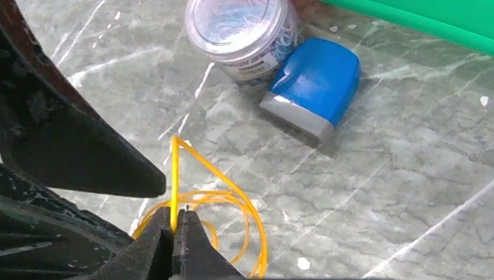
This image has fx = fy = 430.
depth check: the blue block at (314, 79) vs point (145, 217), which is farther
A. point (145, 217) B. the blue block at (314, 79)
A.
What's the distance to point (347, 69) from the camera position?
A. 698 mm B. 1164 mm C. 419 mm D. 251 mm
D.
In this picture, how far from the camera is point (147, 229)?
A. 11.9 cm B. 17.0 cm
A.
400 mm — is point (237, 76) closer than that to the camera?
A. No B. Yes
B.
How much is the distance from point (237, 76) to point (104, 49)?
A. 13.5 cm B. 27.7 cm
A.
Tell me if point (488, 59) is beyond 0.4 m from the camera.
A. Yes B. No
B.
